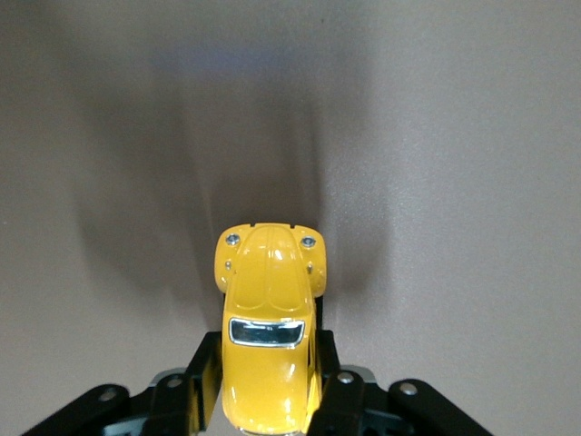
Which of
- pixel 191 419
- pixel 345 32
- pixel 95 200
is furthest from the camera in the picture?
pixel 95 200

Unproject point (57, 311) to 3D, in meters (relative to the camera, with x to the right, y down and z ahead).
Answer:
(-0.113, 0.044, 0.168)

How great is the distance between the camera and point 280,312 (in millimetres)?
126

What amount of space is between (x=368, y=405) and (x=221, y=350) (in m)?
0.070

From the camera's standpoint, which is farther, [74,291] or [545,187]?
[74,291]

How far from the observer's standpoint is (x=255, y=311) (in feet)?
0.414

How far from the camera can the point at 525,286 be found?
0.156 meters

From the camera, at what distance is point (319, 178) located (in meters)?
0.148

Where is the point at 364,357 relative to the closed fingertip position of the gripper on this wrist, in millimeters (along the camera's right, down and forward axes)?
(45, 6, 4)

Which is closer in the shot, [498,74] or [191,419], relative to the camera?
[191,419]

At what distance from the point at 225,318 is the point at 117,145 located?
0.087 meters

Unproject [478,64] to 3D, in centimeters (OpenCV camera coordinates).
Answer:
(7.2, -6.0, 13.5)

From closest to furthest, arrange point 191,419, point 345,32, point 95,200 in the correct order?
point 191,419
point 345,32
point 95,200

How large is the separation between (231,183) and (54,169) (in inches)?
3.07

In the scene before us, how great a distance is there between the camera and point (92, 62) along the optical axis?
0.466 feet

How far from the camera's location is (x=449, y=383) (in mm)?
169

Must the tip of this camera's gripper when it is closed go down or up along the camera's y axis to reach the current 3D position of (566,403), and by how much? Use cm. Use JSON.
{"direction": "down", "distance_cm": 3.0}

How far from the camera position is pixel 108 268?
163mm

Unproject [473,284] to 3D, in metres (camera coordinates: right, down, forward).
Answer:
(0.081, 0.029, 0.157)

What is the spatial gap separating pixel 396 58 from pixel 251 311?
110mm

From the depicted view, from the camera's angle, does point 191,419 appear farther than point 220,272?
No

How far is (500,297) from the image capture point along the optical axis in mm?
158

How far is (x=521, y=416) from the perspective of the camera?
172mm

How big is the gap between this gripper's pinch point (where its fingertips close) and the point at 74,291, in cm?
9.6

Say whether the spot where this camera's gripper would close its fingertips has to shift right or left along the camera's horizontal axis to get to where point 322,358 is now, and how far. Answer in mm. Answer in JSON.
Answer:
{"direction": "right", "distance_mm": 22}

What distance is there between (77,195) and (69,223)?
0.046ft

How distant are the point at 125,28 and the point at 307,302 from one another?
12.9 cm
